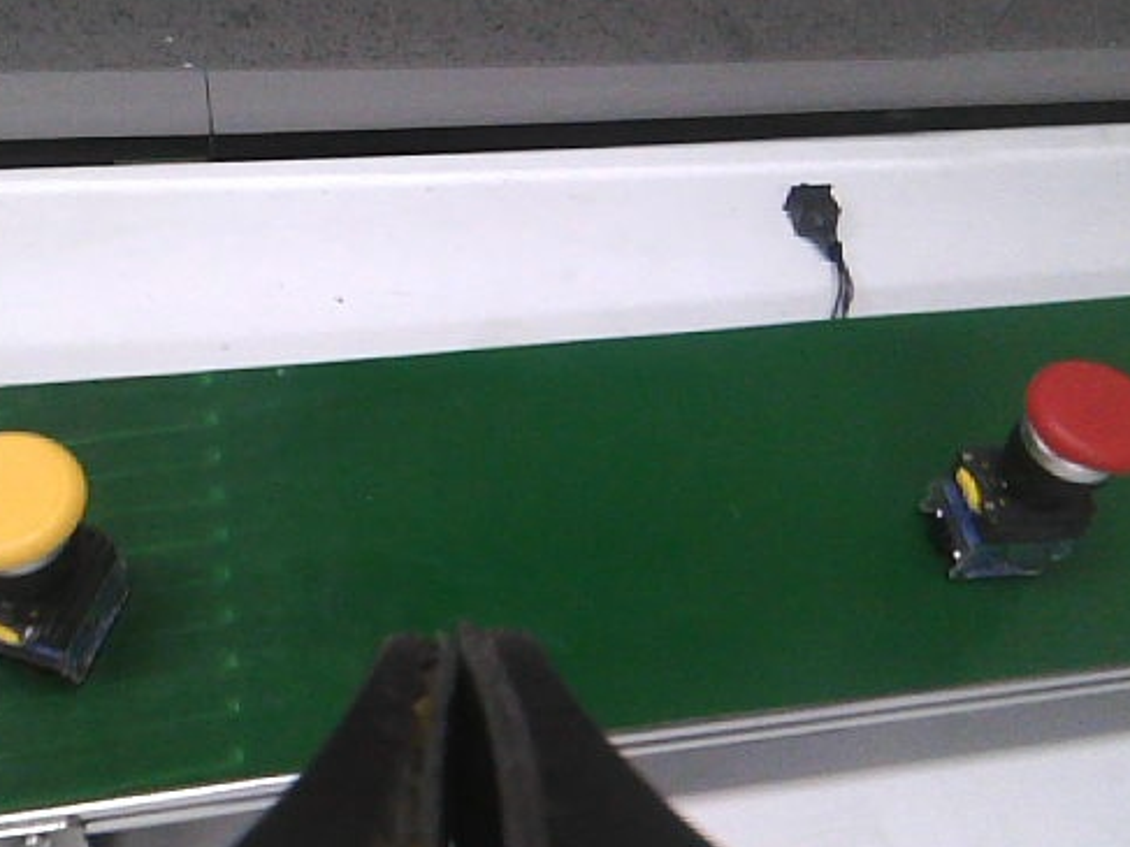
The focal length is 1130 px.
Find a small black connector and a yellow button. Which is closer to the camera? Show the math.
Small black connector: pixel (810, 207), depth ≈ 54.5 cm
Yellow button: pixel (1, 500), depth ≈ 28.0 cm
Comparison: 28.0 < 54.5
Answer: yellow button
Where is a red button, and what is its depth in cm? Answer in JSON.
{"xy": [1089, 411], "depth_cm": 31.7}
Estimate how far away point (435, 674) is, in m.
0.106
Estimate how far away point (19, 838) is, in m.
0.304
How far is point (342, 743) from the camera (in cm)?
9.2
